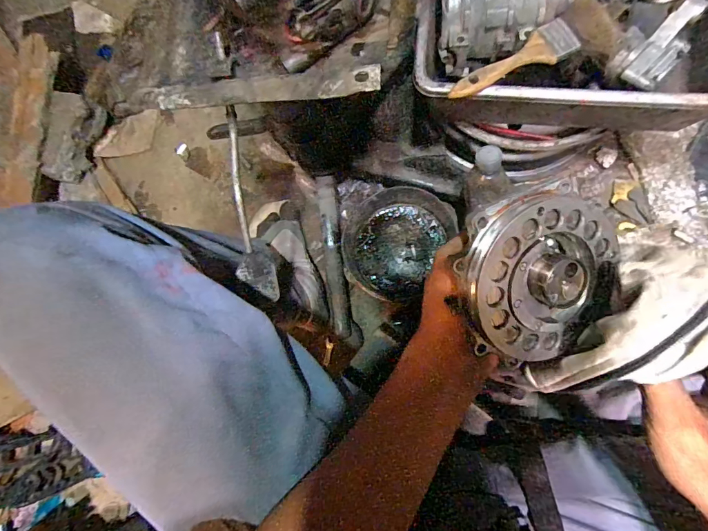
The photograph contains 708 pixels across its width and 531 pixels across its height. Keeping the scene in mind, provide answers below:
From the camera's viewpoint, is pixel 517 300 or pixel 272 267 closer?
pixel 517 300

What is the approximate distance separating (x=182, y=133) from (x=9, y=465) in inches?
27.13

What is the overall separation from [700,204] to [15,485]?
1.252m

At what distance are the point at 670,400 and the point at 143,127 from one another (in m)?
0.974

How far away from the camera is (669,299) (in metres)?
0.206

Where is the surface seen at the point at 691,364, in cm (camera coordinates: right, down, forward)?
(17.3, 5.1, 19.8)

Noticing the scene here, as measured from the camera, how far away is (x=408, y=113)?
0.713 meters

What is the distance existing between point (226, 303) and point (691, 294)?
1.031 feet

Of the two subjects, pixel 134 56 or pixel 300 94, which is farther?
pixel 134 56

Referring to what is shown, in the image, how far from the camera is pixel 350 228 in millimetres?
713

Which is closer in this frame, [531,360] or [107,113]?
[531,360]

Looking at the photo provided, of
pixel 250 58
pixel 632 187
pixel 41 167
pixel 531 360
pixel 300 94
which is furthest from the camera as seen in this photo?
pixel 41 167

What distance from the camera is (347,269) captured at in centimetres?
66.0

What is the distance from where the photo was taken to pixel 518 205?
251 mm

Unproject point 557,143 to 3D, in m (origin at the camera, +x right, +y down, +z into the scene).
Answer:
(0.299, -0.179, 0.565)

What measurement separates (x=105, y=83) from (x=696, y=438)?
1.061 metres

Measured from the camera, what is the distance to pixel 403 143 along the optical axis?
72.3cm

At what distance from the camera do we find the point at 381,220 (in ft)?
2.357

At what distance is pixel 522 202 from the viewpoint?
0.827 ft

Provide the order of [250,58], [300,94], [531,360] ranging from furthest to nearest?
[250,58], [300,94], [531,360]

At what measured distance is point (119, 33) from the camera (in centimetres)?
85.9

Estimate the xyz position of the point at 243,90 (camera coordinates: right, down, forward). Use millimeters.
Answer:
(-96, -153, 338)

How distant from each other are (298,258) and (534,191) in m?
0.473
